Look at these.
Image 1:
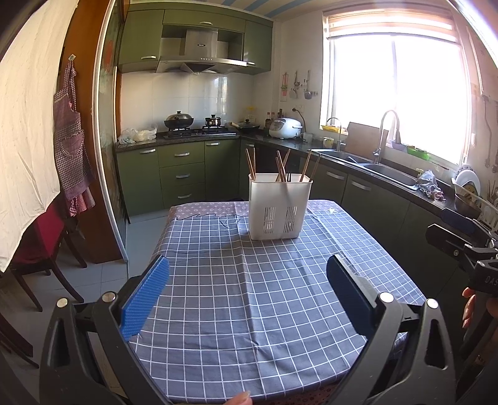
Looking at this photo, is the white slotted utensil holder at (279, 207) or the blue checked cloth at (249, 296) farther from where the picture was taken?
the white slotted utensil holder
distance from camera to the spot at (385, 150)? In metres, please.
approx. 1.161 metres
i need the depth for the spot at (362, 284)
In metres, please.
approx. 0.075 metres
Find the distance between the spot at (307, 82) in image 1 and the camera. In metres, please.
approx. 1.639 metres
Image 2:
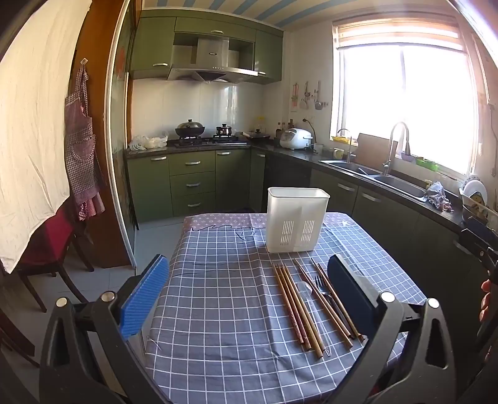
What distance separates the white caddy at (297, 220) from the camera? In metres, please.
approx. 0.439 metres
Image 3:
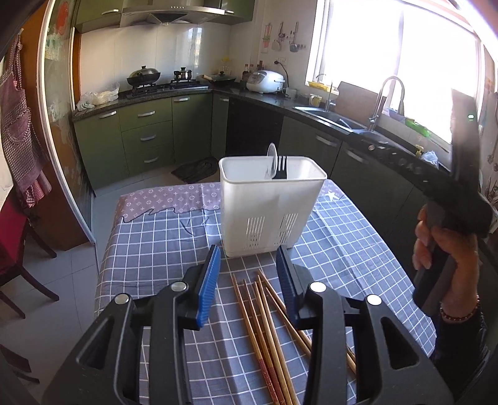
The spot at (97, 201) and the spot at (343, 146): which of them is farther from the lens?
the spot at (97, 201)
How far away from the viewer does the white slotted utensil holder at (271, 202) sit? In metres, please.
approx. 0.249 metres
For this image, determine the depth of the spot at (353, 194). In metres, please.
approx. 0.843 metres
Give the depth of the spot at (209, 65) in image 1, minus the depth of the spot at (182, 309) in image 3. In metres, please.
1.586 metres
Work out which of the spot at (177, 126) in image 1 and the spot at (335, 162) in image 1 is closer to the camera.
the spot at (335, 162) in image 1
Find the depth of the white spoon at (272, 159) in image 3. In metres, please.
approx. 0.273 metres
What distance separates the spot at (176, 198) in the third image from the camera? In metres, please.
approx. 0.424 metres
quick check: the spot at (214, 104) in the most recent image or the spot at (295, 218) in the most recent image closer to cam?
the spot at (295, 218) in the most recent image
